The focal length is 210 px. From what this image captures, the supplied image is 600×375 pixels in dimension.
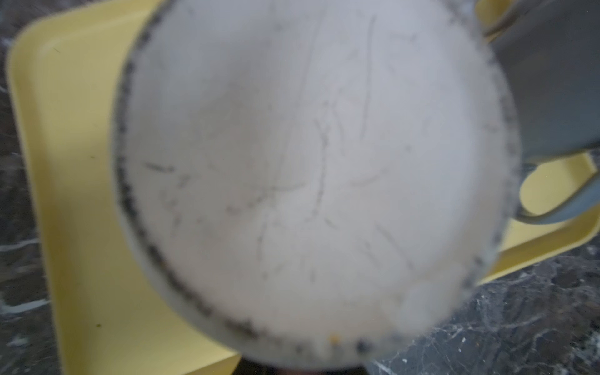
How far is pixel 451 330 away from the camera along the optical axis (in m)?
0.151

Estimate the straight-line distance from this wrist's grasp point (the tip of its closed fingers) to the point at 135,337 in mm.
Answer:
127

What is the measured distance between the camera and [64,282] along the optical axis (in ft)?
0.467

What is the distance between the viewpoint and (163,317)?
0.144m

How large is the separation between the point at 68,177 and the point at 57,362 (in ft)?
0.387

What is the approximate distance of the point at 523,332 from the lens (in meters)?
0.152

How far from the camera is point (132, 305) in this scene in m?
0.144

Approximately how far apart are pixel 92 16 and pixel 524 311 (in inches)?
15.16

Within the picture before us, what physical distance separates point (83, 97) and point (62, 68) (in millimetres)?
28

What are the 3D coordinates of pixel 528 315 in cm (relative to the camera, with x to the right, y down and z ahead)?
(16.9, 8.7, 15.3)

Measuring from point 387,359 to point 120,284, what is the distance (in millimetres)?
193

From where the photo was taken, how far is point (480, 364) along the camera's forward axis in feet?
0.490

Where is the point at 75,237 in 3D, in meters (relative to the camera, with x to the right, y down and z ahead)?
(-0.156, 0.033, 0.148)

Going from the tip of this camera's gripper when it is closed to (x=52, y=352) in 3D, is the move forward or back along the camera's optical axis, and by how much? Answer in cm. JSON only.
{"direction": "forward", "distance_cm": 4.9}

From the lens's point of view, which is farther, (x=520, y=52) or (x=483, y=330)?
(x=483, y=330)

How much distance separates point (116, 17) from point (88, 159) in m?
0.107

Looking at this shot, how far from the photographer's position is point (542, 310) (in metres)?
0.154

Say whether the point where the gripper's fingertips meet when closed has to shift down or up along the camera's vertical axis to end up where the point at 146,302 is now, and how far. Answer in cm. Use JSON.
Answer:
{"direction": "down", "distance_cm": 2.3}

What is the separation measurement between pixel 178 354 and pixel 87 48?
0.223m

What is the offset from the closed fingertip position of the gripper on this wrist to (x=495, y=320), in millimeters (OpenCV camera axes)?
(146, 39, 58)

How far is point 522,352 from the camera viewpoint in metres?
0.151

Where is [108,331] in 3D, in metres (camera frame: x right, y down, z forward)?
(-0.128, 0.091, 0.142)

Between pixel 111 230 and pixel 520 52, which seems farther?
pixel 111 230

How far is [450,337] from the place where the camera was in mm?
151

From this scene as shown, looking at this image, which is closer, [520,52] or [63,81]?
[520,52]
